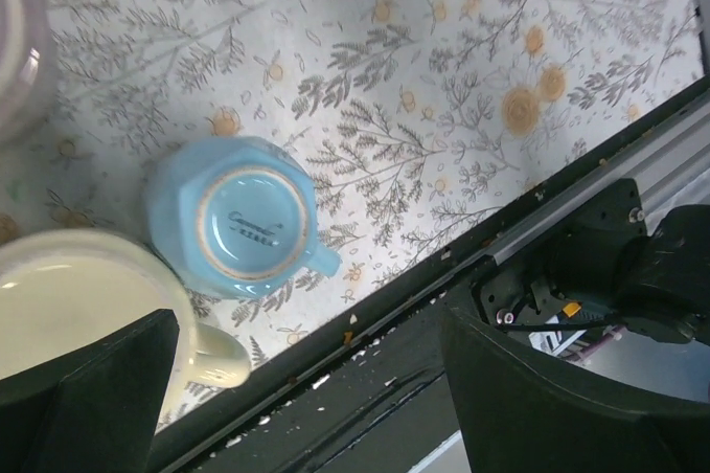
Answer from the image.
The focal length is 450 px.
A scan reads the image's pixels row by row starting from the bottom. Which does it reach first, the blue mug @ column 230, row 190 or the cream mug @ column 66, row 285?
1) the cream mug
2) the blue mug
1)
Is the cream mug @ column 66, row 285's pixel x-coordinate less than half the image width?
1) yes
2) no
1)
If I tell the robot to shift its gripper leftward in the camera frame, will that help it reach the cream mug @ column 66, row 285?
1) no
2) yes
2)
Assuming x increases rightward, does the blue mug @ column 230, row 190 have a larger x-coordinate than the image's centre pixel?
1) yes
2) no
2)
